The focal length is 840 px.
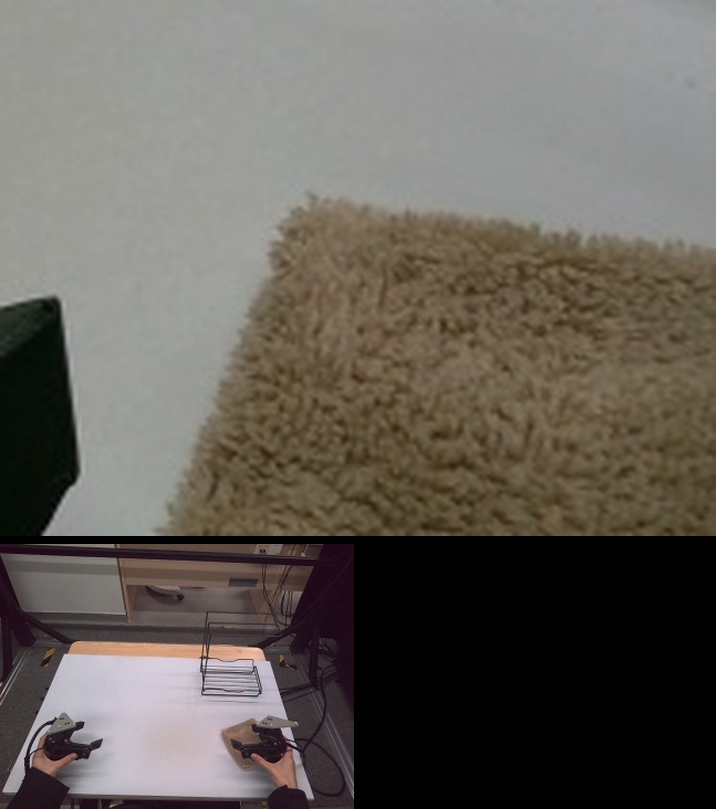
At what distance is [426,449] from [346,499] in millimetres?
15

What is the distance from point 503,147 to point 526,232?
0.086 ft

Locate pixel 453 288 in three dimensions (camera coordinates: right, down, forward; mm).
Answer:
(18, 4, 152)

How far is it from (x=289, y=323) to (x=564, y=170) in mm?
67

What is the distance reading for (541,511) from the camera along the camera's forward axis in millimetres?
126

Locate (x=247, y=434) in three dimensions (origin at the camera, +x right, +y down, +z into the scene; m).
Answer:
(-0.018, 0.028, 0.140)

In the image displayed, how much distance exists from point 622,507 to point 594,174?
7.4 centimetres

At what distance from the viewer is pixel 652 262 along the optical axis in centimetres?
15.0

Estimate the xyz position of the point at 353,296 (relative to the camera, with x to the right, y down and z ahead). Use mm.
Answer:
(-1, 5, 153)

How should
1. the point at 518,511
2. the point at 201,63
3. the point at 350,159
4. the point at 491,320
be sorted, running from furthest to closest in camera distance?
the point at 201,63 > the point at 350,159 > the point at 491,320 > the point at 518,511

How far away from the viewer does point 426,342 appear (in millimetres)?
146

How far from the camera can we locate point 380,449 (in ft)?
0.44

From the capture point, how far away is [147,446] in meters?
0.15

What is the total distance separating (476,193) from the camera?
17.3 centimetres

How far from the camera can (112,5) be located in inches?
8.80

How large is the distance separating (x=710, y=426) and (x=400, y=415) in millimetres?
49

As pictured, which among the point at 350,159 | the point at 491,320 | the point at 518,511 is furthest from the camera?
the point at 350,159

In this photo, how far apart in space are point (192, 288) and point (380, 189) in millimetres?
44

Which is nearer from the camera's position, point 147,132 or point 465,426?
point 465,426

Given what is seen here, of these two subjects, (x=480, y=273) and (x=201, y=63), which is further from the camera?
(x=201, y=63)

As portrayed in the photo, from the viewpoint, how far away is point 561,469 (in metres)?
0.13

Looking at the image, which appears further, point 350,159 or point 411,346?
point 350,159

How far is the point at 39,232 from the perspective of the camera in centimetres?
18.3
